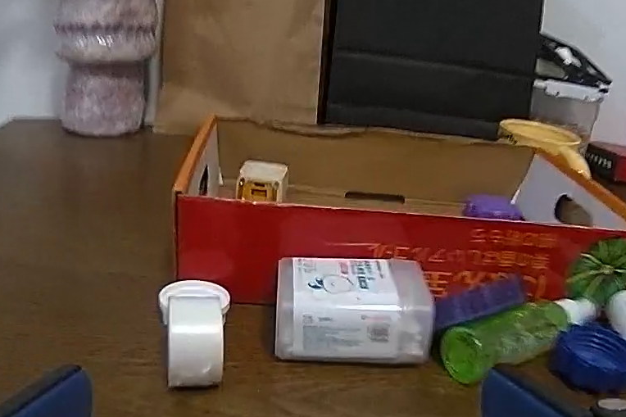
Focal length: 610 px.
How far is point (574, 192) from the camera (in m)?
0.494
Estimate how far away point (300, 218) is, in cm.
35.9
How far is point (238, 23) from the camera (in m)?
0.728
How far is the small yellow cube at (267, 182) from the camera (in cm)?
52.6
